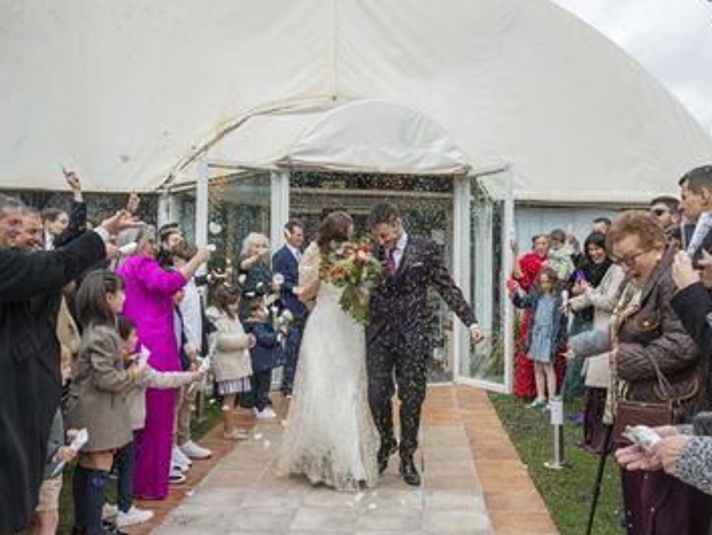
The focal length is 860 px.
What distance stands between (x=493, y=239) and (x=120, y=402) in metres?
7.34

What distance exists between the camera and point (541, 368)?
31.4ft

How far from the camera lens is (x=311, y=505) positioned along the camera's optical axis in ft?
19.8

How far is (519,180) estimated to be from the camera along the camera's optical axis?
49.1 feet

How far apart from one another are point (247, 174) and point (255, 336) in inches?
122

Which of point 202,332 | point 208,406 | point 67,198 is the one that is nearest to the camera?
point 202,332

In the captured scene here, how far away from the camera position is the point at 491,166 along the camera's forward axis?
11019 mm

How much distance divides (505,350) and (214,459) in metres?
4.60

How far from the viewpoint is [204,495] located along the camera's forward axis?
20.7ft

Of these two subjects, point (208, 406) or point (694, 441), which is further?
point (208, 406)

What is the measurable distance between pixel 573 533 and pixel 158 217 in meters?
10.9

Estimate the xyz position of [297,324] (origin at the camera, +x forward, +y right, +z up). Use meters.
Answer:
(9.41, -0.62, -0.62)

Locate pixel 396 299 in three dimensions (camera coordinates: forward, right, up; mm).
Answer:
(6605, 314, -250)

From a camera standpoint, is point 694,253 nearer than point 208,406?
Yes

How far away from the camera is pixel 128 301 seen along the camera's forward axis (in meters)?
6.23

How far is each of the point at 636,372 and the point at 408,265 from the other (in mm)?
2769

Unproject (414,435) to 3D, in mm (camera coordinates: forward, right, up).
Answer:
(6652, 458, -1308)

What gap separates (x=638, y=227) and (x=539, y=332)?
200 inches

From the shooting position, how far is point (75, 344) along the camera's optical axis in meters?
5.57

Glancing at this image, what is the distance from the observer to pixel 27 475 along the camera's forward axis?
155 inches

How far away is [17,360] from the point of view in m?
3.88

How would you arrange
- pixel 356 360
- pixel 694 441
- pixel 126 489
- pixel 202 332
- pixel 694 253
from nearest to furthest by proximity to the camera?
pixel 694 441, pixel 694 253, pixel 126 489, pixel 356 360, pixel 202 332

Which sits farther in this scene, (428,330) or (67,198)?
(67,198)
